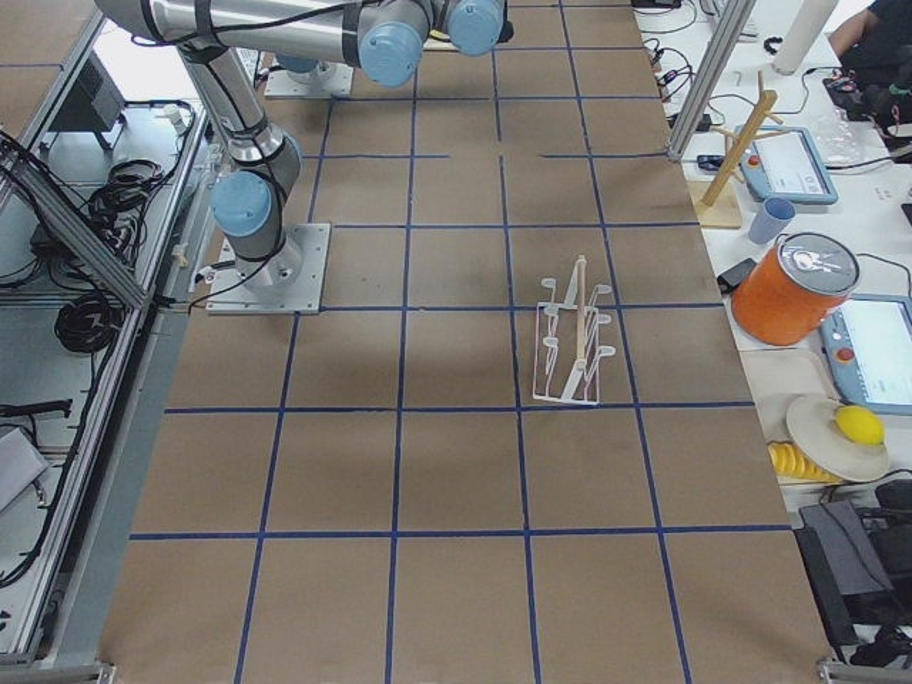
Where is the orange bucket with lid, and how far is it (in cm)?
(807, 277), 105.7 cm
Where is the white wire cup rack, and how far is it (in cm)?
(566, 355), 112.1 cm
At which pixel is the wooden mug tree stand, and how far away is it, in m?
(720, 205), 1.407 m
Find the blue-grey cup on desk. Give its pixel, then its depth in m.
(775, 214), 1.308 m
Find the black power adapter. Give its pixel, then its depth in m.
(727, 281), 1.260 m
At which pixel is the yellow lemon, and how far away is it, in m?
(859, 423), 1.038 m
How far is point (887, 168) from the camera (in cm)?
149.6
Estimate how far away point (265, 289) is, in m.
1.183
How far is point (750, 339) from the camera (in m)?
1.216
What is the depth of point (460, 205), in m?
1.334
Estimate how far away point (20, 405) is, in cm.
175.9
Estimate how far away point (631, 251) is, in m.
1.257
